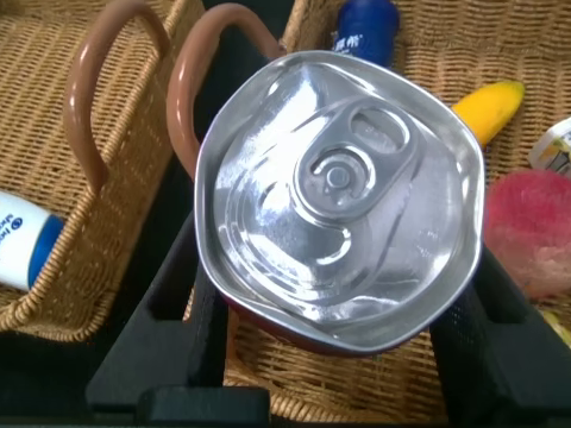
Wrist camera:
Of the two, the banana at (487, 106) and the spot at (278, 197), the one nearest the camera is the spot at (278, 197).
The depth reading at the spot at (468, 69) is 310 millimetres.
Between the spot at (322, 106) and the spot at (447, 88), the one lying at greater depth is the spot at (447, 88).
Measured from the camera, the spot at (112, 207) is 253 millimetres away.
